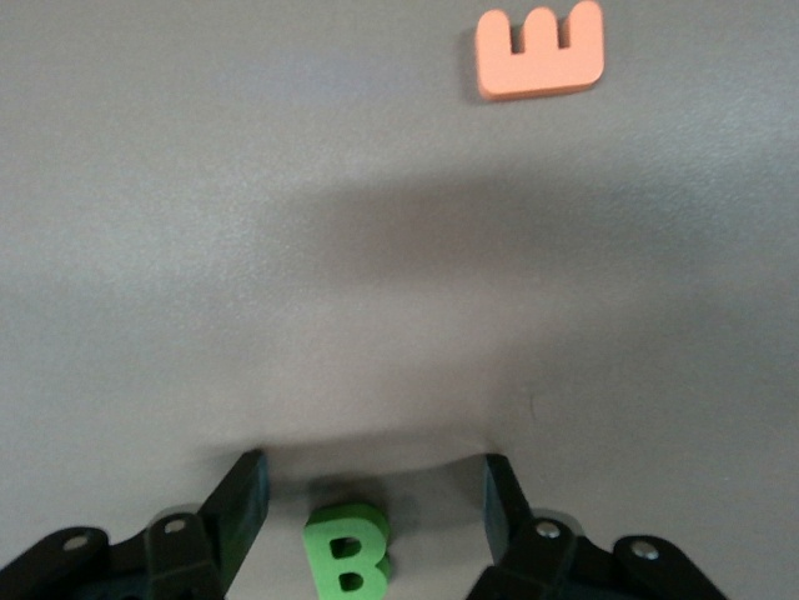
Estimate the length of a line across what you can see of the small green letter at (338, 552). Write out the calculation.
Actual size ≈ 2.4 cm
Edge pixels: (308, 553), (386, 551)
Size in the image = √((386 - 308)² + (553 - 551)²) = 78 px
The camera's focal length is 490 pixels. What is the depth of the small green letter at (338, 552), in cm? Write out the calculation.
Distance from the camera = focal length · actual size / size in the image = 490 · 2.4 / 78 = 15.1 cm
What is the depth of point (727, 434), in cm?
14.5
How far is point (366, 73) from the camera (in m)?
0.132
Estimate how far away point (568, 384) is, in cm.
14.4
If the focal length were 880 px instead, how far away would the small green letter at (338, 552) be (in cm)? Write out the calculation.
Distance from the camera = focal length · actual size / size in the image = 880 · 2.4 / 78 = 27.1 cm
